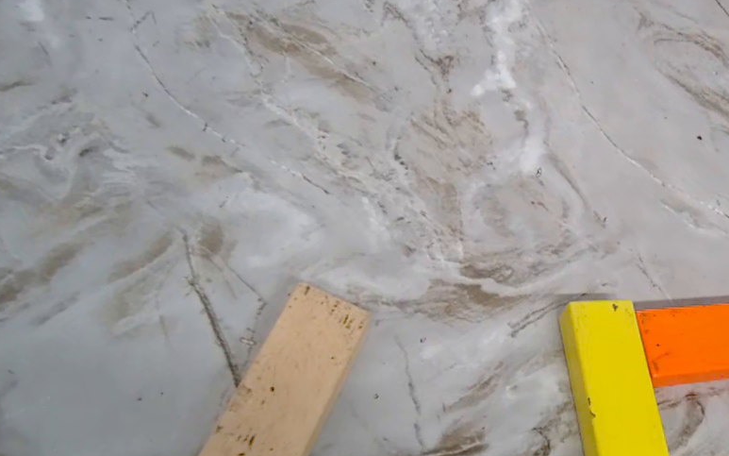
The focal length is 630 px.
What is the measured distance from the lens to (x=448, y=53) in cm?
33.3

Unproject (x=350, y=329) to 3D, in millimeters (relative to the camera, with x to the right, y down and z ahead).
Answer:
(-4, 35, 237)

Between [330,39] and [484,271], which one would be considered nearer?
[484,271]

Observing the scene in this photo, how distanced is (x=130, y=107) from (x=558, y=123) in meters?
0.186

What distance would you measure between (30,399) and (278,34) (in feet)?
0.586

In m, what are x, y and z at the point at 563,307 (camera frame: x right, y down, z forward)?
(0.086, 0.031, 0.262)

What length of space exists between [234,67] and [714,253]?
0.764 feet

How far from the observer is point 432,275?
267mm

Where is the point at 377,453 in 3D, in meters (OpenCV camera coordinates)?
(0.005, 0.077, 0.226)

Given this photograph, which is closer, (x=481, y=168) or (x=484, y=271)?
(x=484, y=271)

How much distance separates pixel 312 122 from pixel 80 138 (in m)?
0.087

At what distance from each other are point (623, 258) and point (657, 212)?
34mm

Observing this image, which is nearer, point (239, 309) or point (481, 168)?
point (239, 309)

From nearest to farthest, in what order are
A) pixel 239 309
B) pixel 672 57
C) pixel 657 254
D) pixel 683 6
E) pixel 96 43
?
pixel 239 309
pixel 657 254
pixel 96 43
pixel 672 57
pixel 683 6

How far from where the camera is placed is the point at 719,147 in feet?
1.037

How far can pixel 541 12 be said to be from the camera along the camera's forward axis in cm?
35.5

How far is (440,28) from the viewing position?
341 mm

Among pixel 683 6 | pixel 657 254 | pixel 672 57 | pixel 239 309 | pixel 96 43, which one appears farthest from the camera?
pixel 683 6

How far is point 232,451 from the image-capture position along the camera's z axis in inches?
8.38

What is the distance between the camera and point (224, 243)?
0.269 m

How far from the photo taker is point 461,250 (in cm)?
27.4

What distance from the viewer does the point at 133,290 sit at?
0.257 meters
